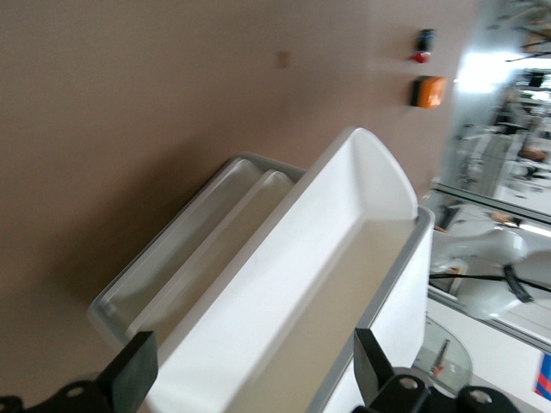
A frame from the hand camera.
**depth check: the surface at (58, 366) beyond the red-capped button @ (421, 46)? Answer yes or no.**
no

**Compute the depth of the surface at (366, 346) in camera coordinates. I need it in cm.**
about 13.1cm

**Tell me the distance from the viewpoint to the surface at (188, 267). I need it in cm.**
about 38.5cm

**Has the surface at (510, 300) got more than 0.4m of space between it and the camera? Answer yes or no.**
yes

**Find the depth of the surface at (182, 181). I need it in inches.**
about 17.2in

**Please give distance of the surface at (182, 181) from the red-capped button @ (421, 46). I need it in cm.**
about 70.9cm

